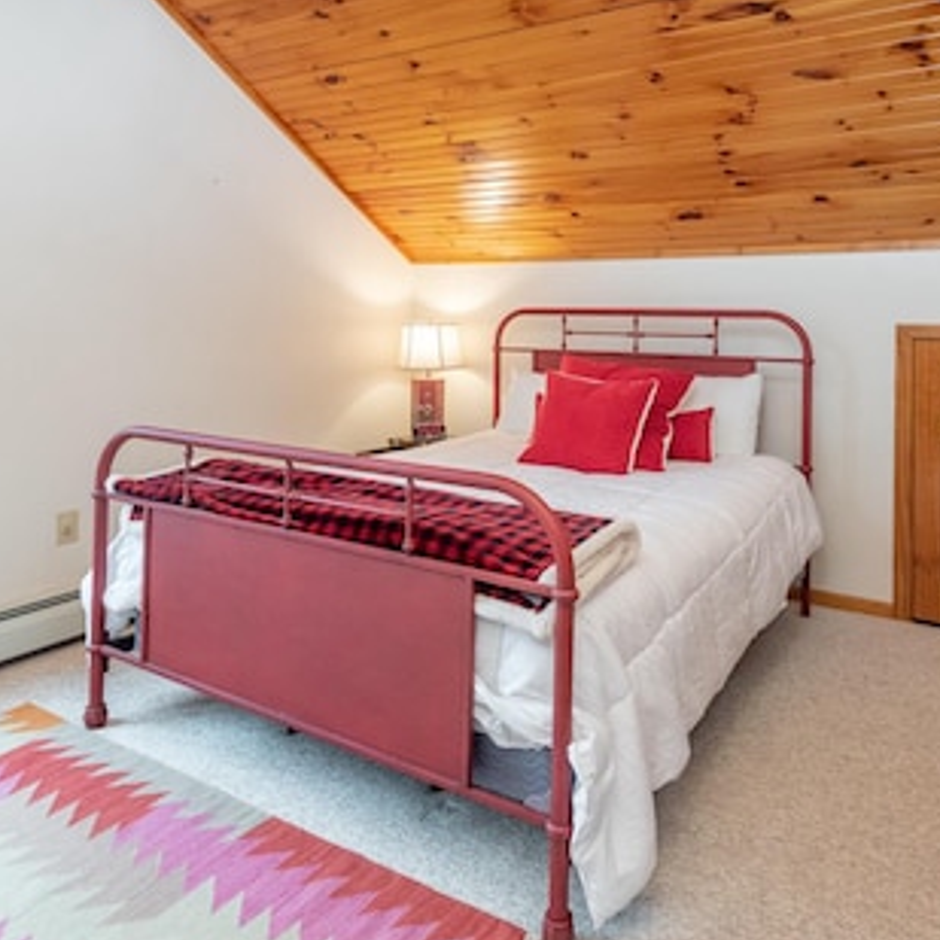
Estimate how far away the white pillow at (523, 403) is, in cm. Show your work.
Edge pixels: (528, 371), (512, 434)
Real size: about 29.4 cm
Size in the image = sqrt((528 - 512)^2 + (434 - 371)^2) = 65 px
Focal length: about 830 px
Depth = focal length * real size / size in the image = 830 * 29.4 / 65 = 375.4 cm
